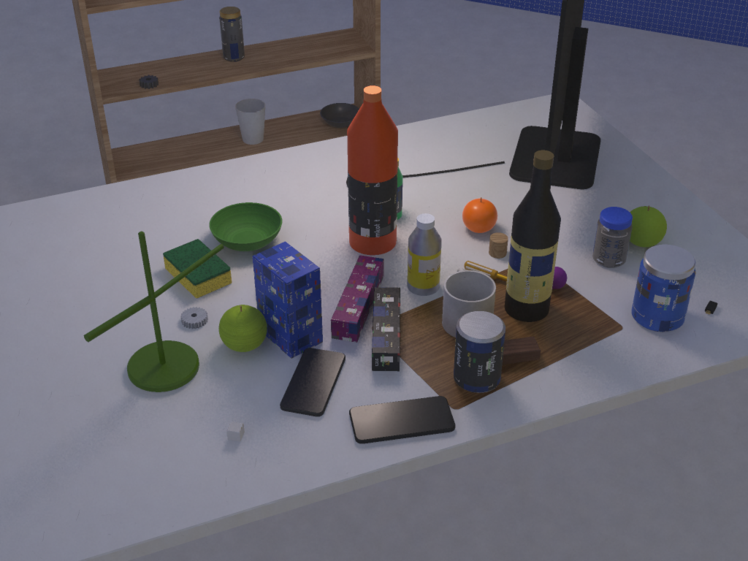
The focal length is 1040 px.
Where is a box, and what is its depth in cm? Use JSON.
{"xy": [288, 298], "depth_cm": 160.8}
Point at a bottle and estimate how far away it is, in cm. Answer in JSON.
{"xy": [372, 177], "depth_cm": 180.4}
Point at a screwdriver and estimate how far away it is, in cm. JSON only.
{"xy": [484, 269], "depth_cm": 184.3}
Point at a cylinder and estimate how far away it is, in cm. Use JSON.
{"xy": [498, 245], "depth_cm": 188.1}
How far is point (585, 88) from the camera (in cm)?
389.5
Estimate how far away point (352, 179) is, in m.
1.828
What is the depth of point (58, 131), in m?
3.646
